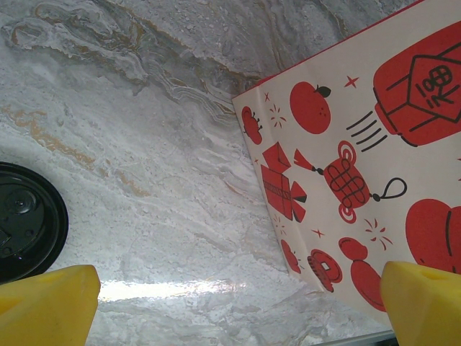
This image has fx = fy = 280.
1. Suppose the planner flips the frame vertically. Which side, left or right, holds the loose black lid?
Left.
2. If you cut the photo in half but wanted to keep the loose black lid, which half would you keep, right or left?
Left.
